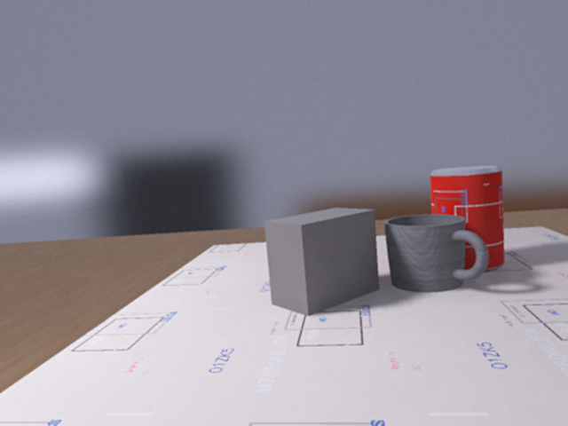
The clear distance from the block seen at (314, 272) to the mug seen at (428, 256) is 14 millimetres.
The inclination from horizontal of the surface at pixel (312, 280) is 90 deg.
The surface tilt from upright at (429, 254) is 3 deg.
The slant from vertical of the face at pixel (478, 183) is 0 deg.
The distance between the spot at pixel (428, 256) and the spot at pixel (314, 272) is 112 millimetres.
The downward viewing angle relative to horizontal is 7 deg.
